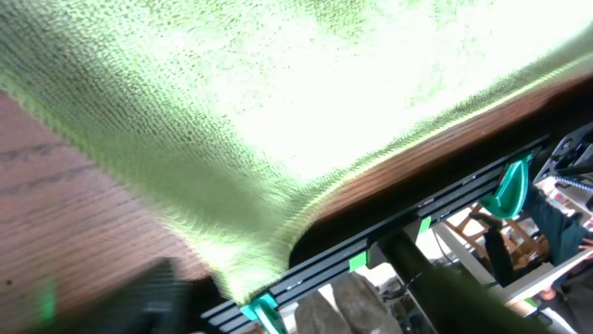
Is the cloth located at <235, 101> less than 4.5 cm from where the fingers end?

No.

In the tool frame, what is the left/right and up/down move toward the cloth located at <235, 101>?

2.5 cm to the left, then 4.2 cm up.

